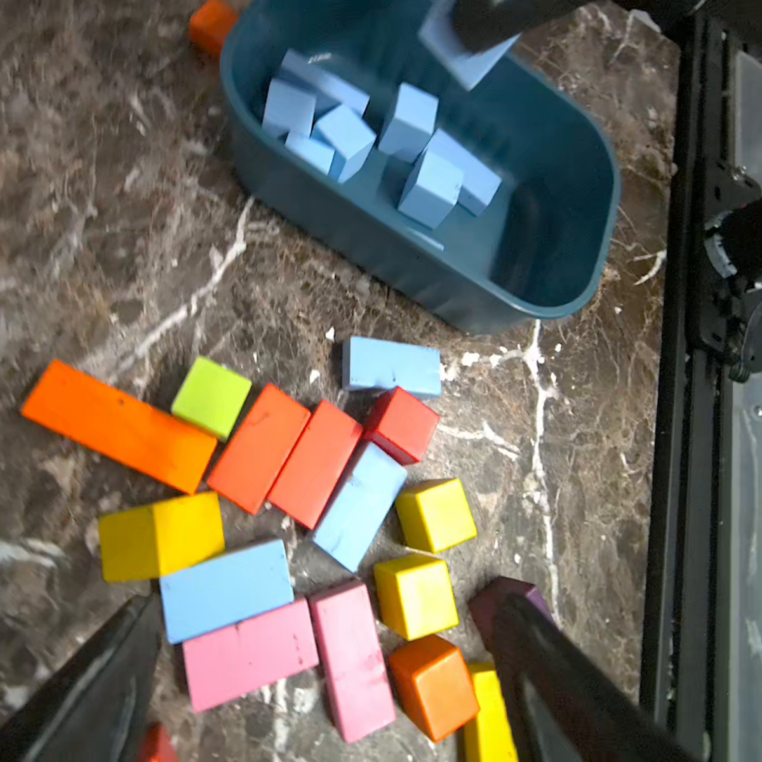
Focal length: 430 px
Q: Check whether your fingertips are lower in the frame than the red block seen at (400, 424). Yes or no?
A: Yes.
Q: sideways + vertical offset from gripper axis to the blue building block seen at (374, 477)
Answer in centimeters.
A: The in-plane displacement from the gripper axis to the blue building block seen at (374, 477) amounts to 3.1 cm right and 6.9 cm down.
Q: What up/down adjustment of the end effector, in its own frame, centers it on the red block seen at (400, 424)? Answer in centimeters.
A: The TCP, moving up or down in the tool frame to center on the red block seen at (400, 424), needs to go 4.2 cm down.
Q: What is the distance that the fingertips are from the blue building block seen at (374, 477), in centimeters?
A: The fingertips are 14.5 cm from the blue building block seen at (374, 477).
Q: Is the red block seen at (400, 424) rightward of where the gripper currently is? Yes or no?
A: Yes.
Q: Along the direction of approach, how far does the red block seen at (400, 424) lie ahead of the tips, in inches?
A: Roughly 5.3 in ahead of the tips.
